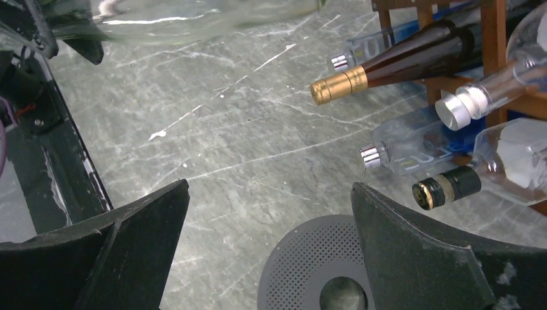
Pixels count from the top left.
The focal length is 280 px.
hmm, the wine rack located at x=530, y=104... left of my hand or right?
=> Right
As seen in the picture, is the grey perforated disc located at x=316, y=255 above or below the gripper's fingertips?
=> Below
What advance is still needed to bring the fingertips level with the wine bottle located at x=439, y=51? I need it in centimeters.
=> About 20.9cm
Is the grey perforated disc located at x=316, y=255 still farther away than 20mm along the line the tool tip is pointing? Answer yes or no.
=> Yes
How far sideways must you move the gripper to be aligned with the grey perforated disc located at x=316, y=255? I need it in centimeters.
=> Right 5.1cm
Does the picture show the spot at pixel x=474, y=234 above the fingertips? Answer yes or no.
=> No
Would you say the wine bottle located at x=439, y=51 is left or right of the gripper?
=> Right
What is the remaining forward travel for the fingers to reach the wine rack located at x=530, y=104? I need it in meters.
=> About 0.114m
